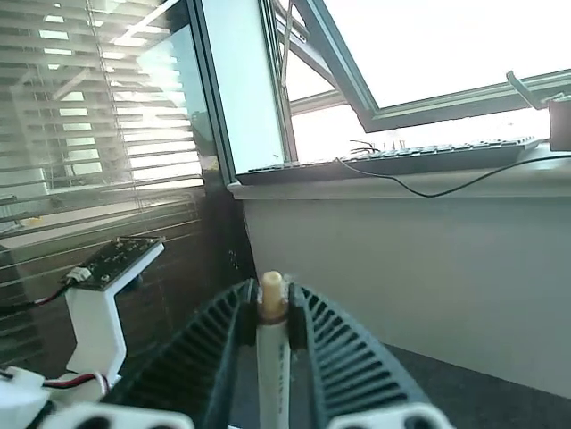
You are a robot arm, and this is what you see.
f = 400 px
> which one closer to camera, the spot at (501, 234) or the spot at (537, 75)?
The spot at (501, 234)
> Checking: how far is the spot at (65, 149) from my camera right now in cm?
65.5 cm
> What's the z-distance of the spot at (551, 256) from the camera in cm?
42.4 cm
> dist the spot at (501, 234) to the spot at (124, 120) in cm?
62.8 cm
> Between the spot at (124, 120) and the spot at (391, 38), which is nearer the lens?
The spot at (124, 120)
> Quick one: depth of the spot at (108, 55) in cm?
70.7 cm
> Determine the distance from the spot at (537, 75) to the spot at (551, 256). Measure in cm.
44.0 cm
